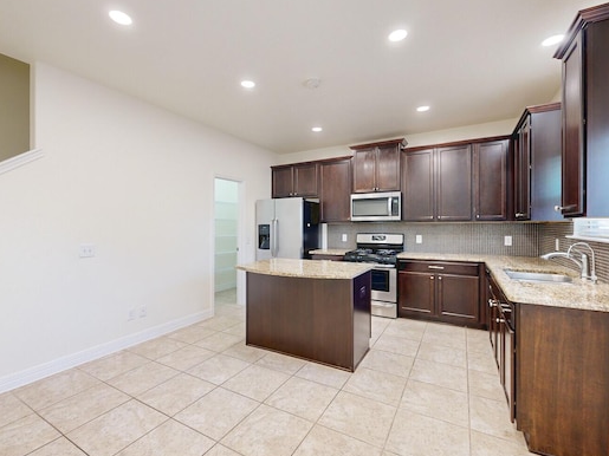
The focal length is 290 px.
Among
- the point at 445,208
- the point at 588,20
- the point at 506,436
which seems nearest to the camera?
the point at 588,20

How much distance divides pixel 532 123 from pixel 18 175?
4601 millimetres

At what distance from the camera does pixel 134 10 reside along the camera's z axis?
73.1 inches

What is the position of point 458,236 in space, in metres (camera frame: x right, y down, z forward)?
(2.29, 0.13, 4.32)

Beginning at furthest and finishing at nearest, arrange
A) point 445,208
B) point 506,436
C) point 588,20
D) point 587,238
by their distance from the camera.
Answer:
point 445,208
point 587,238
point 506,436
point 588,20

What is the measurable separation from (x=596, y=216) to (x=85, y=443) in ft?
10.4

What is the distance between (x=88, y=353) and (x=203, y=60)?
299 centimetres

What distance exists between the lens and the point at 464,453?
66.3 inches

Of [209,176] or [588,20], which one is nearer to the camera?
[588,20]

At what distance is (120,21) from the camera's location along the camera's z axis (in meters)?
1.96

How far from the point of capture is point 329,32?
83.0 inches

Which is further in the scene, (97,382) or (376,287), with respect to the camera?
(376,287)

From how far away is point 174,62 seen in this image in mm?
2461

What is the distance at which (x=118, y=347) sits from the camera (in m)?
3.02

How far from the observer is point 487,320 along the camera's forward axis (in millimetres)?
3550

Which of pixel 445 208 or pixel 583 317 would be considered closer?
pixel 583 317

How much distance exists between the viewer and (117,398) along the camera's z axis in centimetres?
217

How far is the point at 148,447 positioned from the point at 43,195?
2272 mm

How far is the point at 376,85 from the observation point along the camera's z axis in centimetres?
294

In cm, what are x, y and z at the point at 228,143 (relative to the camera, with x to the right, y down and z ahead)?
(-121, -135, 449)

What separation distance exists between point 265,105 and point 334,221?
228 cm

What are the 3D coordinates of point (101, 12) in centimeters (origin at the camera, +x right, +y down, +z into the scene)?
(-138, -146, 188)

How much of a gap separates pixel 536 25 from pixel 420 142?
251cm
